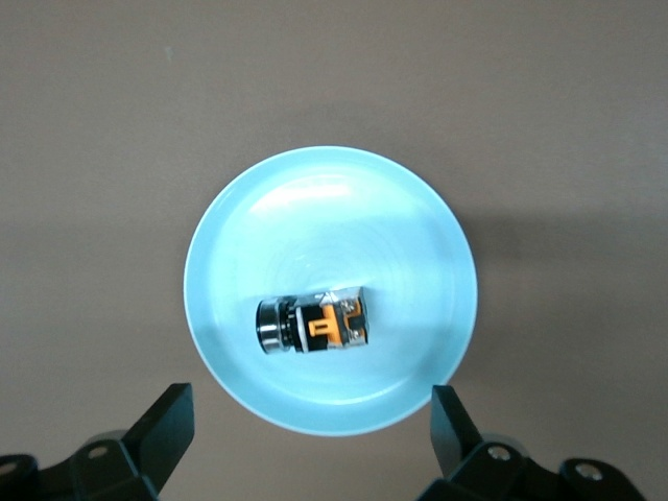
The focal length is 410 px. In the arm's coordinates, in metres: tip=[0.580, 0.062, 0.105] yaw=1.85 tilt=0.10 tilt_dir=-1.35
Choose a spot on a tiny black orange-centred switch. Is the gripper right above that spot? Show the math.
Tiny black orange-centred switch: pixel (313, 324)
Where the gripper would land: (332, 348)
Offset right in the picture ≈ -0.011 m
Offset up in the picture ≈ 0.015 m
Picture right, in the arm's axes = (cos(yaw), sin(yaw)) = (cos(1.85), sin(1.85)) = (-0.276, 0.961)
Picture up, in the arm's axes = (-sin(yaw), cos(yaw)) = (-0.961, -0.276)
Move = offset right × picture right + offset up × picture up = -0.011 × (-0.276, 0.961) + 0.015 × (-0.961, -0.276) = (-0.011, -0.015) m
Goal = tip + move = (0.580, 0.062) + (-0.011, -0.015) = (0.569, 0.047) m
Distance to move = √((-0.011)² + (-0.015)²) = 0.019 m
Lined up (within 0.02 m)? 0.019 < 0.02, so yes
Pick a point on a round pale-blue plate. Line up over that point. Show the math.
Round pale-blue plate: pixel (418, 209)
Where the gripper would land: (332, 348)
Offset right in the picture ≈ 0.053 m
Offset up in the picture ≈ 0.082 m
Picture right, in the arm's axes = (cos(yaw), sin(yaw)) = (cos(1.85), sin(1.85)) = (-0.276, 0.961)
Picture up, in the arm's axes = (-sin(yaw), cos(yaw)) = (-0.961, -0.276)
Move = offset right × picture right + offset up × picture up = 0.053 × (-0.276, 0.961) + 0.082 × (-0.961, -0.276) = (-0.093, 0.028) m
Goal = tip + move = (0.580, 0.062) + (-0.093, 0.028) = (0.487, 0.090) m
Distance to move = √((-0.093)² + 0.028²) = 0.097 m
Lined up before moving (within 0.02 m)? 0.097 ≥ 0.02, so no
